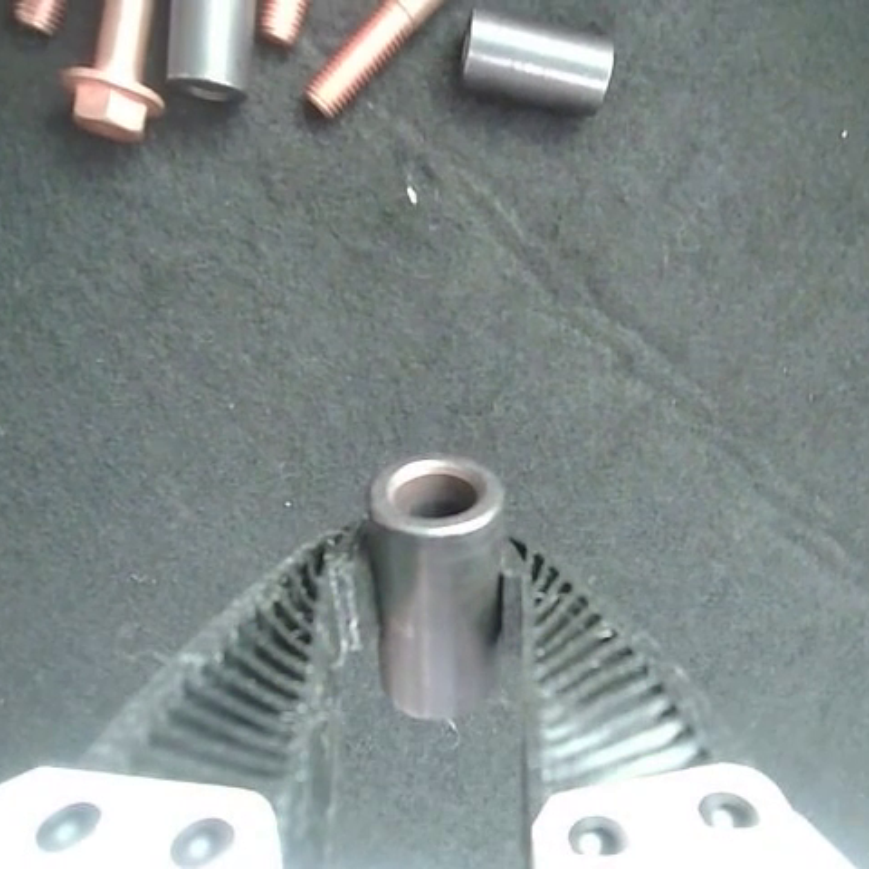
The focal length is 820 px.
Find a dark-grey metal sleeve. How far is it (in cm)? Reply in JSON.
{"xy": [437, 607], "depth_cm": 11.6}
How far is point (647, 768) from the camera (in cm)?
8.4
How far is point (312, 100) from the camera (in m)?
0.201
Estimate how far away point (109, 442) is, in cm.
20.4
